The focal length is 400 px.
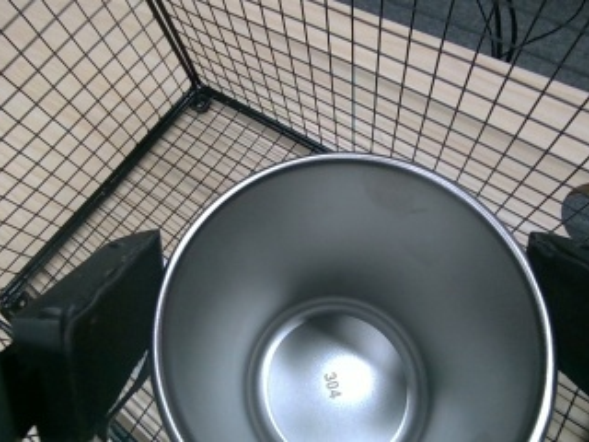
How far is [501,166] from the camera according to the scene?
0.25 metres

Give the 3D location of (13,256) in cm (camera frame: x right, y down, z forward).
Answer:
(-18.6, 2.4, 26.7)

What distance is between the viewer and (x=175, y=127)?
0.965ft

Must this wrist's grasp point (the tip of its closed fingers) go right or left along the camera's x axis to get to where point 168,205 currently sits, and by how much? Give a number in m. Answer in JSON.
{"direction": "left", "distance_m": 0.096}

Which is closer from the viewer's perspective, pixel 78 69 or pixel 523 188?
pixel 523 188

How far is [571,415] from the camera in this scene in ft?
0.63

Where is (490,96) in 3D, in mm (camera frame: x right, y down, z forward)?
(133, -85, 267)

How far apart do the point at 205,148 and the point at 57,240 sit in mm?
114

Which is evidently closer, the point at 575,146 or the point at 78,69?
the point at 575,146

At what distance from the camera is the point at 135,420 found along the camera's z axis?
21.8 cm

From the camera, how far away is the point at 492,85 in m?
0.27

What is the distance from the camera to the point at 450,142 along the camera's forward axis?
10.16 inches

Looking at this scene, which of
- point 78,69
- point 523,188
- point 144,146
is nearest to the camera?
point 523,188

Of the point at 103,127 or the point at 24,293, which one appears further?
the point at 103,127

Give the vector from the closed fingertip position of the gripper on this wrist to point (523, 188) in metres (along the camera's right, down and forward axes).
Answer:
(0.128, -0.028, 0.127)

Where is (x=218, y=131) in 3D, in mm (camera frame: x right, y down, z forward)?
(-54, -64, 286)

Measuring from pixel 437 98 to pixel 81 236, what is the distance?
0.847ft

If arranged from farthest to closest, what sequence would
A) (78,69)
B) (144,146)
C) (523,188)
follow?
(78,69) → (144,146) → (523,188)

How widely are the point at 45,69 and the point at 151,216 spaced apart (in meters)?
0.18

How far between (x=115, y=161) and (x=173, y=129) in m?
0.05

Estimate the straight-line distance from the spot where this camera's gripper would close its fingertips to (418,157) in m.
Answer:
0.17

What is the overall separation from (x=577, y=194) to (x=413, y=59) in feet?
0.46

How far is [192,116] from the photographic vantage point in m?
0.30

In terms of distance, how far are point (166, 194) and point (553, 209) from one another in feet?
0.80

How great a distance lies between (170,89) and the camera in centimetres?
31.1

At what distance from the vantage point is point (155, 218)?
0.878 feet

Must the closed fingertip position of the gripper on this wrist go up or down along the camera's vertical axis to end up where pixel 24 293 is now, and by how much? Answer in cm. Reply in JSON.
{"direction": "down", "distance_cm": 3.7}
